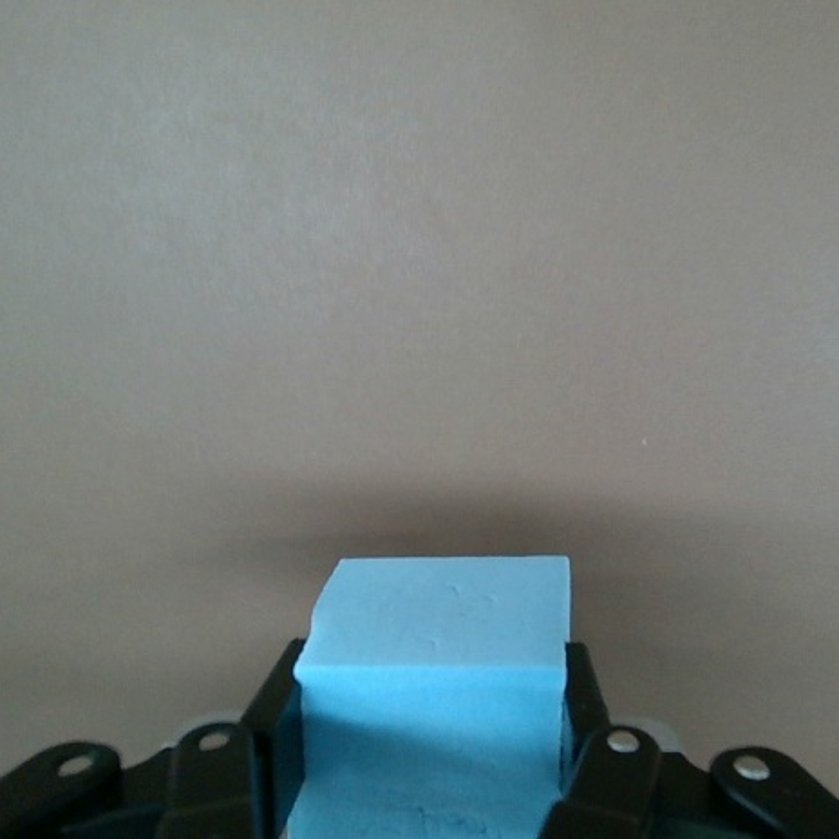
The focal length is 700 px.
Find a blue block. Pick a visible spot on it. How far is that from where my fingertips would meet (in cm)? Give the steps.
Where the fingertips would meet: pixel (437, 677), depth ~ 16.4 cm
Blue block: pixel (429, 671), depth ~ 13.6 cm
Forward = object depth - fingertip depth = 13.6 - 16.4 = -2.8 cm
Right of the fingertips ~ 0.0 cm
Down from the fingertips ~ -1.2 cm
Distance = sqrt(forward**2 + right**2 + down**2) = sqrt((-2.8)**2 + 0.0**2 + (-1.2)**2) = 3.0 cm
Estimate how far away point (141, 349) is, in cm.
21.1
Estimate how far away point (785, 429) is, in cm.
22.4
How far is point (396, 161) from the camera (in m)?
0.209
